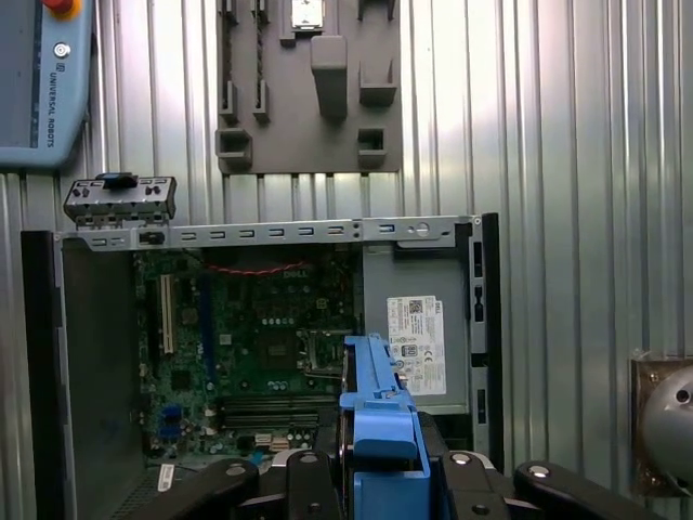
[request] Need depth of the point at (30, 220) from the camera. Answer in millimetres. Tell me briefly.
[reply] In this image, the depth of the point at (30, 220) is roughly 490 mm.
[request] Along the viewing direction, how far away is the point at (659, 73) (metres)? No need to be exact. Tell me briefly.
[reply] The point at (659, 73) appears at a camera distance of 0.48 m.
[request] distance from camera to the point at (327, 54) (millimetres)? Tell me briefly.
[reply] The camera sees the point at (327, 54) at a depth of 341 mm.
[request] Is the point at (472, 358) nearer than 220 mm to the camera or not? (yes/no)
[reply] no
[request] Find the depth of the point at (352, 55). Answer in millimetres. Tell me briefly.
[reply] From where the picture was taken, the point at (352, 55) is about 474 mm away.
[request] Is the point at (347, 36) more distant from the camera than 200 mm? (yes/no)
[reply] yes
